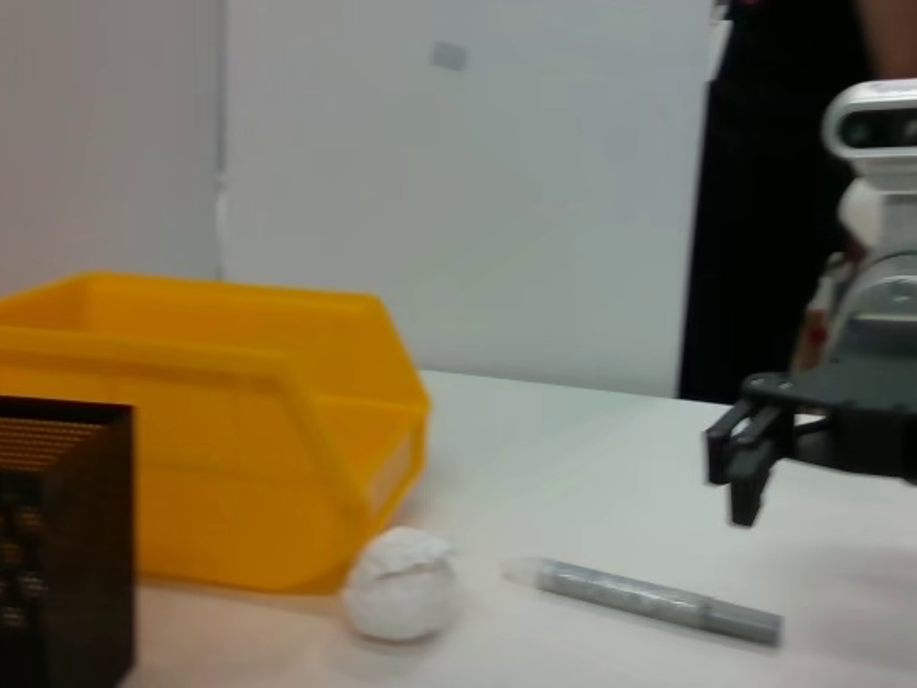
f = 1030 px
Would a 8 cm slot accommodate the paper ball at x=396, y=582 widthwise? Yes.
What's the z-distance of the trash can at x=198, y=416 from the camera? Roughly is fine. 47 cm.
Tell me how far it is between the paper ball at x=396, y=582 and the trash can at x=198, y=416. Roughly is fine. 12 cm.
